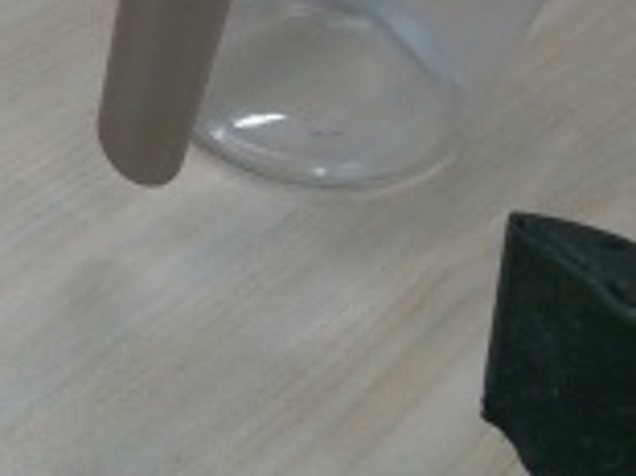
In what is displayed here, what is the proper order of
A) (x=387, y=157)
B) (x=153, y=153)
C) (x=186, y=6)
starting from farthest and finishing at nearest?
(x=387, y=157), (x=153, y=153), (x=186, y=6)

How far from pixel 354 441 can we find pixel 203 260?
0.043 meters

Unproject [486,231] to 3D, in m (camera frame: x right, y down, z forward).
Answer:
(0.033, -0.002, 0.198)

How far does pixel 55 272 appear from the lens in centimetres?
16.2

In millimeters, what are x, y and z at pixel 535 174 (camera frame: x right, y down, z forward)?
(46, -14, 213)

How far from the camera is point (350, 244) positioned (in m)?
0.186

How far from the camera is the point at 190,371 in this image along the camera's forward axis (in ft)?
0.518

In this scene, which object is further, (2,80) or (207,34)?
(2,80)

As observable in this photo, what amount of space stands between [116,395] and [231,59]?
0.219ft

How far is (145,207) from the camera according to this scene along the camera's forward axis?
0.177 m

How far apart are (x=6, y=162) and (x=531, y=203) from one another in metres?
0.112

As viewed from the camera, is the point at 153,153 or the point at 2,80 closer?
the point at 153,153

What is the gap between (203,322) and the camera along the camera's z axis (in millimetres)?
165

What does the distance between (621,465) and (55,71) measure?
0.148 metres

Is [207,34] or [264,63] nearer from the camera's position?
[207,34]

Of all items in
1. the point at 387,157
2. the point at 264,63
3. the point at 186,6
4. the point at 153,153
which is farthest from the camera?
the point at 387,157

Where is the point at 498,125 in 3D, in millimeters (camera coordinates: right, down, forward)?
(40, -26, 220)

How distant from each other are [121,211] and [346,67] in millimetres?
52

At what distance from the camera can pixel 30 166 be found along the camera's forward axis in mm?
175

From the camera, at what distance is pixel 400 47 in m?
0.167

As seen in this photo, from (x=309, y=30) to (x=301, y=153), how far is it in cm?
3.0

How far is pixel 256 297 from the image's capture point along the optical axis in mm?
172

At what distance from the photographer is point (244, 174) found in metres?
0.190
